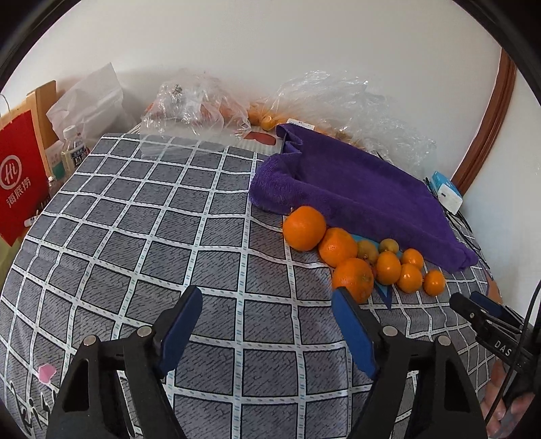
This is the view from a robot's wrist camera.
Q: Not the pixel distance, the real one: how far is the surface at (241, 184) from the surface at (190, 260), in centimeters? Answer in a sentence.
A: The direct distance between the surface at (241, 184) and the surface at (190, 260) works out to 11.1 centimetres.
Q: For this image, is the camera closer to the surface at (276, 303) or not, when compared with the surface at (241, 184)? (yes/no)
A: yes
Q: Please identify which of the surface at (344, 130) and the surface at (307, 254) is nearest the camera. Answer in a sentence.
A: In the depth comparison of the surface at (344, 130) and the surface at (307, 254), the closer one is the surface at (307, 254).
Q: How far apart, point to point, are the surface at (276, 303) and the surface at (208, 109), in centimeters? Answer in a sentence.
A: The real-world distance between the surface at (276, 303) and the surface at (208, 109) is approximately 30.7 centimetres.
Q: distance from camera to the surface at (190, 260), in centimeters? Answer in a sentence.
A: From the viewpoint of this photo, the surface at (190, 260) is 16.0 centimetres away.
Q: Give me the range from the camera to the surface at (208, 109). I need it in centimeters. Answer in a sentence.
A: The surface at (208, 109) has a depth from the camera of 28.6 centimetres.
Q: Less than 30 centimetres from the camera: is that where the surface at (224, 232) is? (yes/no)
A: yes
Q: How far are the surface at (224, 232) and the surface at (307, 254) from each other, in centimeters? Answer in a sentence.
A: As the crow flies, the surface at (224, 232) to the surface at (307, 254) is 8.0 centimetres.
